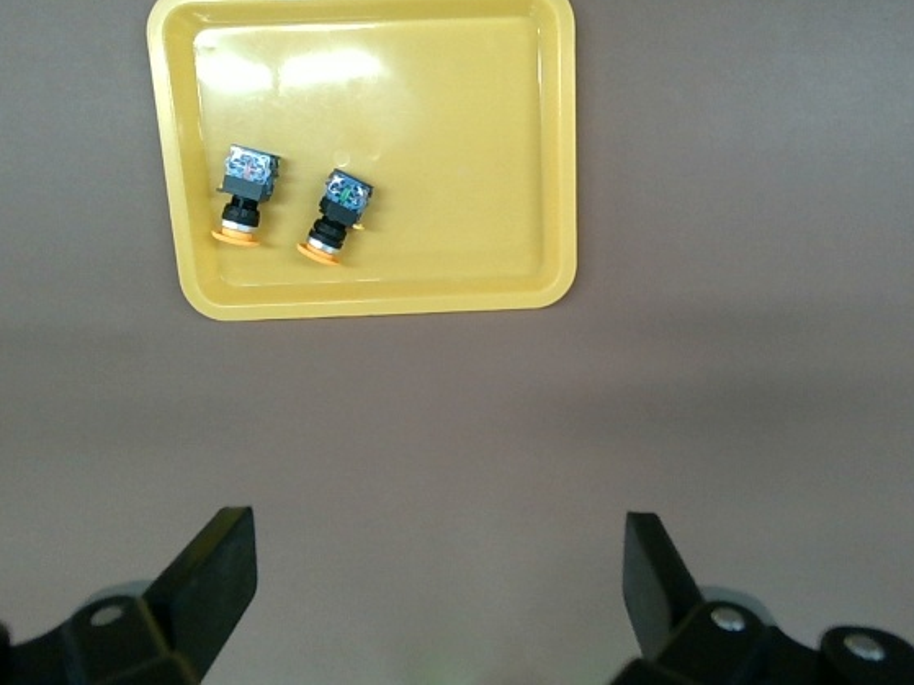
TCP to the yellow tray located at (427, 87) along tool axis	39 cm.
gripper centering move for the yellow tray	4 cm to the left and 19 cm up.
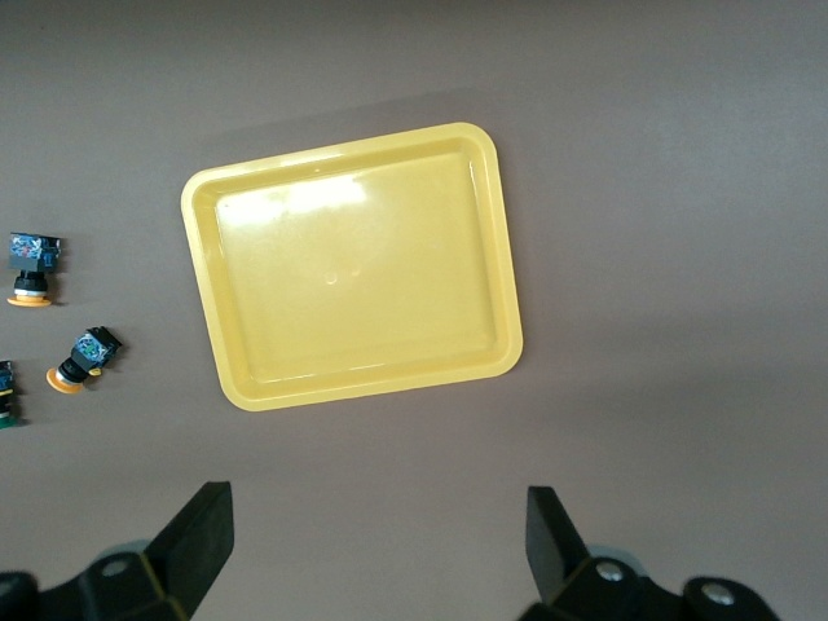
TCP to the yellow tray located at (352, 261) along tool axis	40 cm.
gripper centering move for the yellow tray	6 cm to the left and 7 cm up.
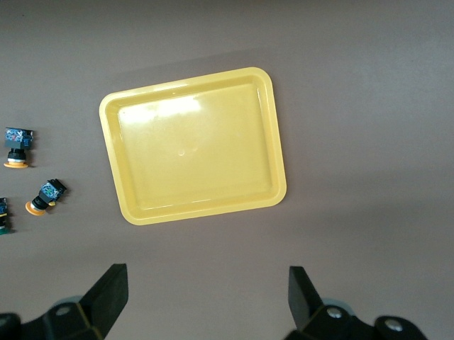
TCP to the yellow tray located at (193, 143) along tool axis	40 cm.
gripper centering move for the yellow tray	6 cm to the left and 7 cm up.
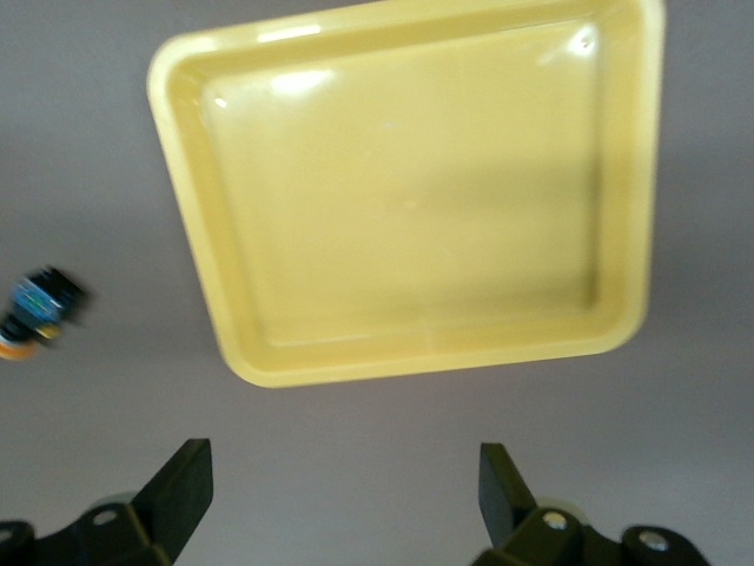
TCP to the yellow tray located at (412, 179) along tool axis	20 cm.
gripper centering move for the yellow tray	4 cm to the right and 12 cm up.
